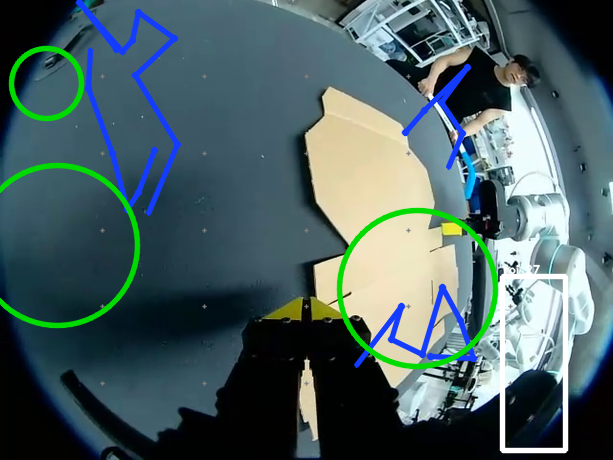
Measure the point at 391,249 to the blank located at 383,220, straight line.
approx. 3.4 cm

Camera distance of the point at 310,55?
approx. 19.5 cm

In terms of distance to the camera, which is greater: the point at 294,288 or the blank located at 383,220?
the blank located at 383,220

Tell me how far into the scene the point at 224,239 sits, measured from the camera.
approx. 11.8 cm

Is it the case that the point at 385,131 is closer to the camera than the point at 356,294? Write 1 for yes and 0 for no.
0

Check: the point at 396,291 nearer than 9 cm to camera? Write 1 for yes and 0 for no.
0

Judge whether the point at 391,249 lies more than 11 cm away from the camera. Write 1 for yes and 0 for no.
1

